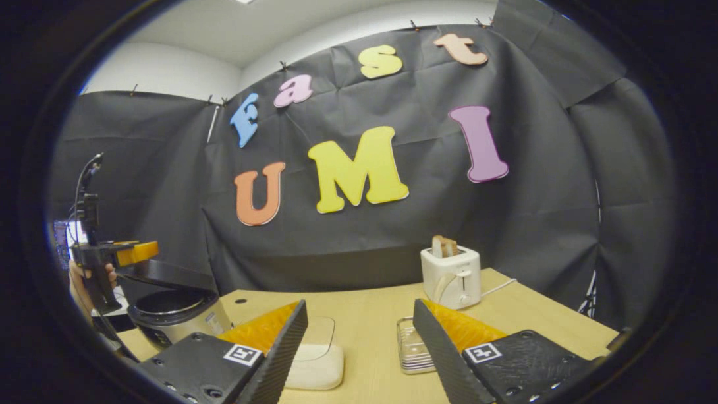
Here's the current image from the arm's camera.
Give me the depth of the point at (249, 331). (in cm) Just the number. 8.4
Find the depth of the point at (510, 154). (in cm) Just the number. 60.6
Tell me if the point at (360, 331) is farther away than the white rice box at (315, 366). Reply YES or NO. YES
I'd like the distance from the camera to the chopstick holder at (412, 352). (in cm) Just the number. 23.4
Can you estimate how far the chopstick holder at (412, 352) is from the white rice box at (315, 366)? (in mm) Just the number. 178
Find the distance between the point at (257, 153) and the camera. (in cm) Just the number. 99.9
